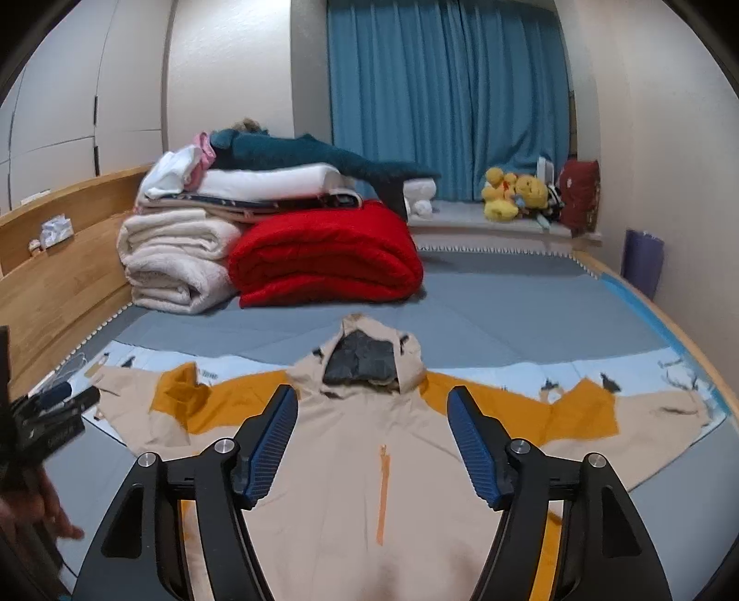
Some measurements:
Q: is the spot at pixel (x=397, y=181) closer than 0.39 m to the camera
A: no
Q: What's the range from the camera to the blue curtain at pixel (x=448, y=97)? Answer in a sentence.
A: The camera is separated from the blue curtain at pixel (x=448, y=97) by 1.391 m.
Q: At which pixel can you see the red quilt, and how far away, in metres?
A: (x=324, y=254), 0.750 m
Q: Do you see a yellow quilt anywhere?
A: no
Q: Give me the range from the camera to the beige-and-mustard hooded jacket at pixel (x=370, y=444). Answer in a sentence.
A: From the lens, the beige-and-mustard hooded jacket at pixel (x=370, y=444) is about 0.402 m away.
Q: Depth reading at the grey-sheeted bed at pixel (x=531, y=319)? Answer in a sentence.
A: By my estimate, the grey-sheeted bed at pixel (x=531, y=319) is 0.698 m from the camera.
